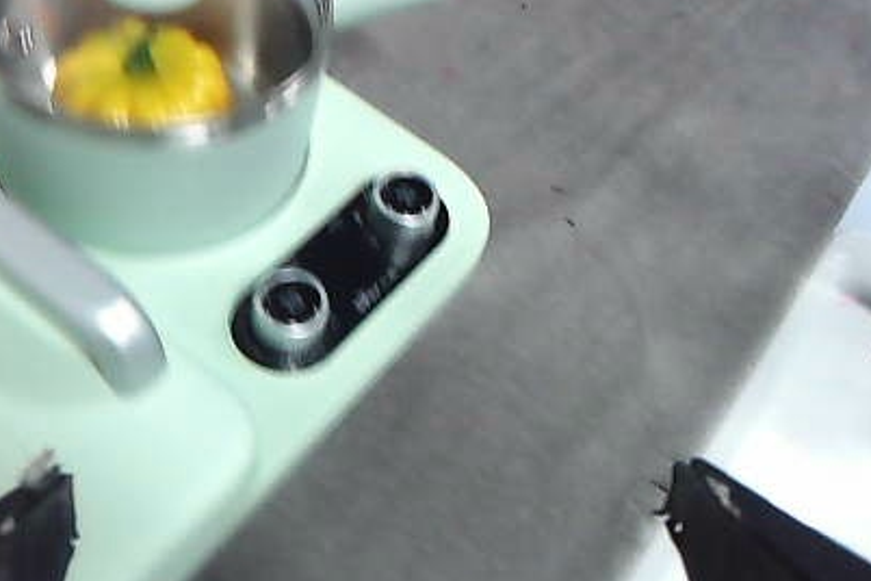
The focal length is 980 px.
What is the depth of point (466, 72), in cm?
63.5
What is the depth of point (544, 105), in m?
0.631
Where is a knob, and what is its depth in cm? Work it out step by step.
Position in the image: (289, 306)
Edge pixels: (282, 351), (298, 268)
Size in the image = √((298 - 282)² + (351 - 268)²) = 85 px
Actual size ≈ 3.8 cm
Distance from the camera = focal length · actual size / size in the image = 980 · 3.8 / 85 = 43.8 cm
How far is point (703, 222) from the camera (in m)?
0.595
